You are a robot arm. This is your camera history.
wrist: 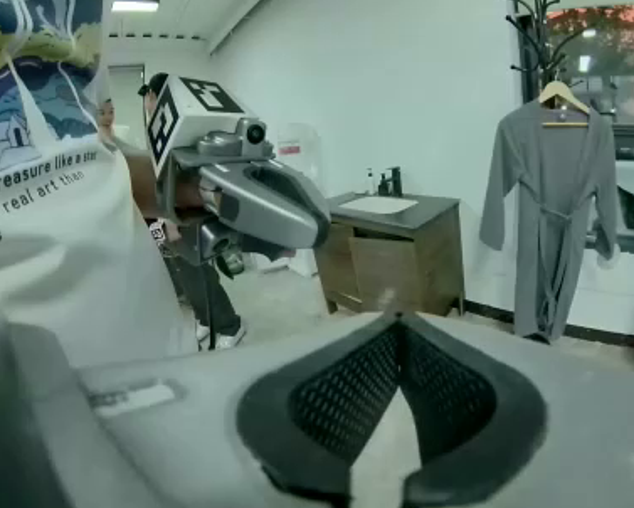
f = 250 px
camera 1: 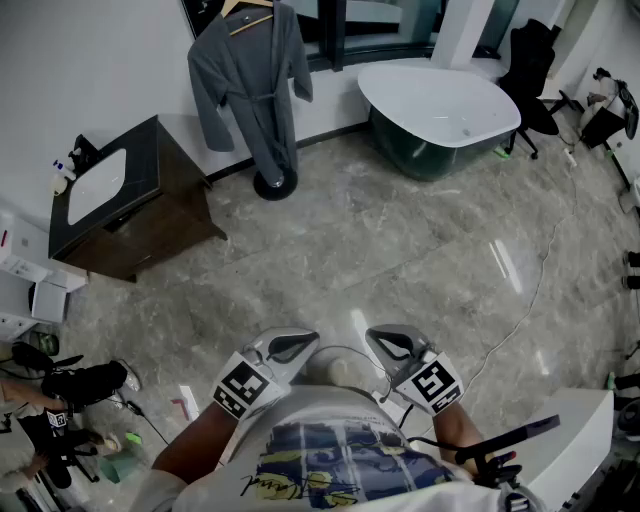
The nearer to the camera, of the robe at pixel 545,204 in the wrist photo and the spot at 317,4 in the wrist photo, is the robe at pixel 545,204 in the wrist photo.
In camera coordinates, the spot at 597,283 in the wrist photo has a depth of 0.76 m.
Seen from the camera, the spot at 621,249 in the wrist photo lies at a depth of 0.75 m.
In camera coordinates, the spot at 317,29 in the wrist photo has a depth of 1.49 m.
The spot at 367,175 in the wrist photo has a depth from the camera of 1.56 m.
